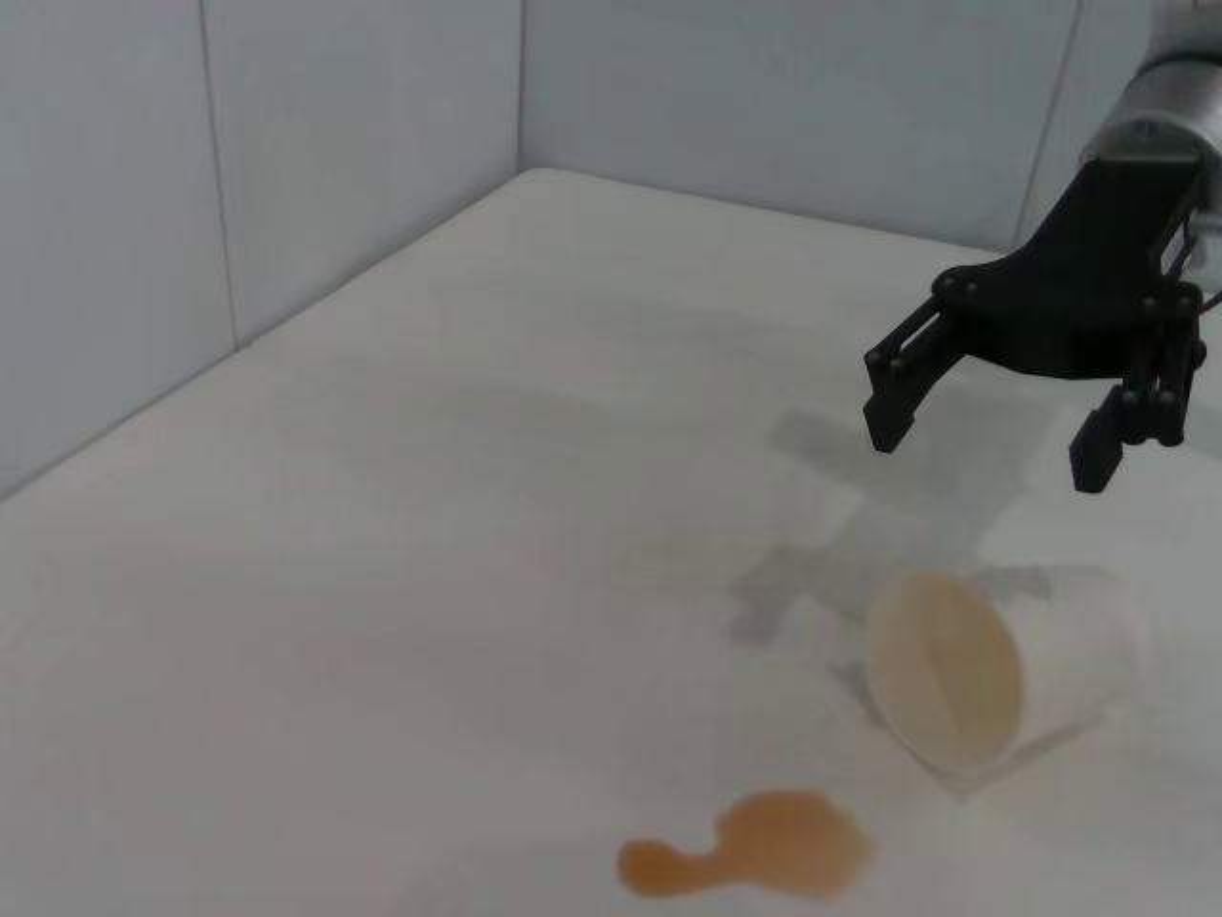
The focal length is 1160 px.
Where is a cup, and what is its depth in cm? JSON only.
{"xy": [993, 669], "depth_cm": 40.3}
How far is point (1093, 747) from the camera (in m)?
0.440
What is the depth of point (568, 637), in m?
0.466
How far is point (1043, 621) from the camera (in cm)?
40.5
